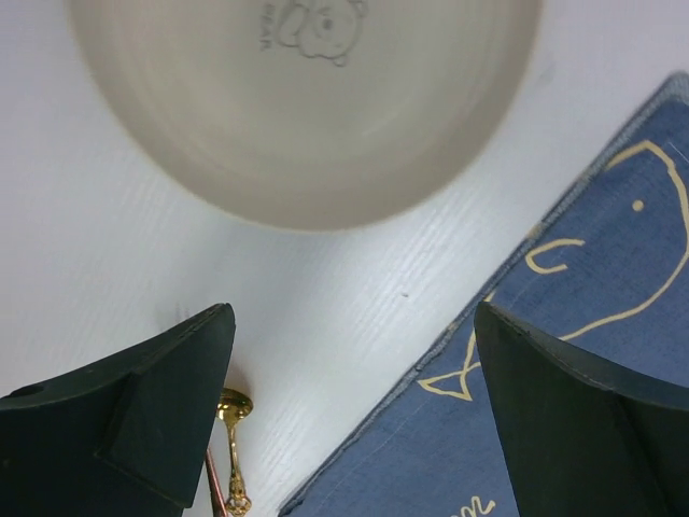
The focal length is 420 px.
Input: Gripper aimed at the plate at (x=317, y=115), within 5 centimetres? Answer yes or no.
Output: Yes.
Input: Which way is the placemat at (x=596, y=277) from the fingertips, left or right, and how far (cm)? Round it.
Output: 16 centimetres right.
Input: Compute the distance along the gripper's forward axis from the finger tips to the plate. Report lengths in cm. Round it.
Output: 11 centimetres.
Input: Please tell me the depth of the placemat as seen from the camera. Report lengths in cm. Round it.
Output: 27 centimetres.
